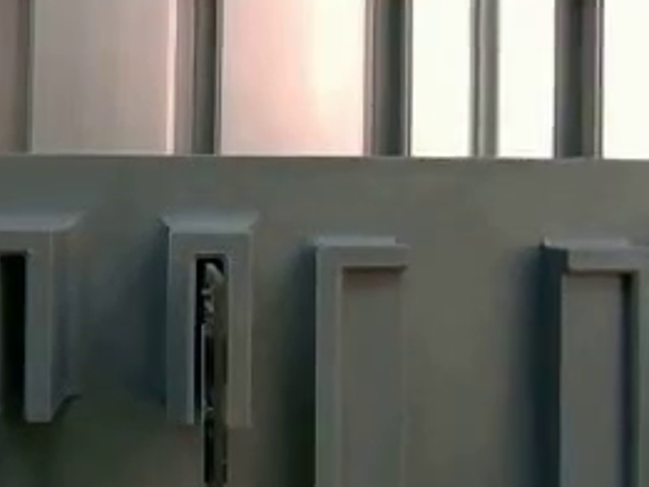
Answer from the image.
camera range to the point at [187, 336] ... 0.182 meters
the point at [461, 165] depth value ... 0.206 meters
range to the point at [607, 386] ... 0.205 meters
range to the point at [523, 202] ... 0.209 meters
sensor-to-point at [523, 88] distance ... 0.214 meters
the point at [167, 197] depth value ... 0.197 meters
